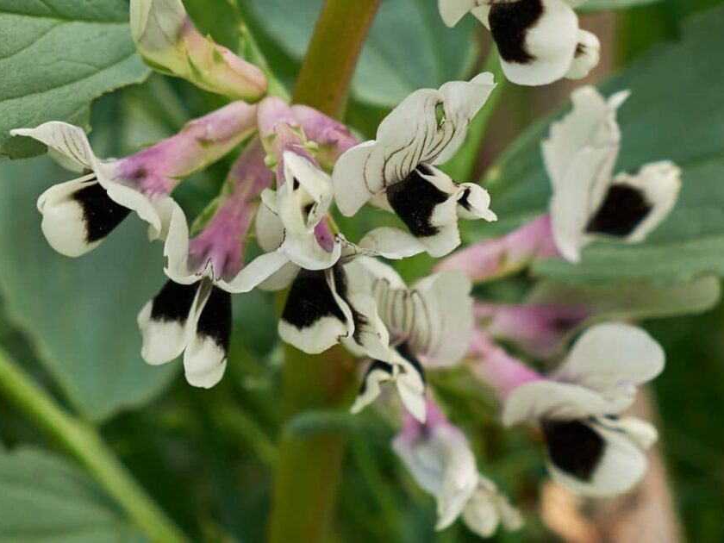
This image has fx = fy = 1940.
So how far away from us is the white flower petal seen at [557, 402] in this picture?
29.3 centimetres

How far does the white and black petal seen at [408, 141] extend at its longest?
2.5 centimetres

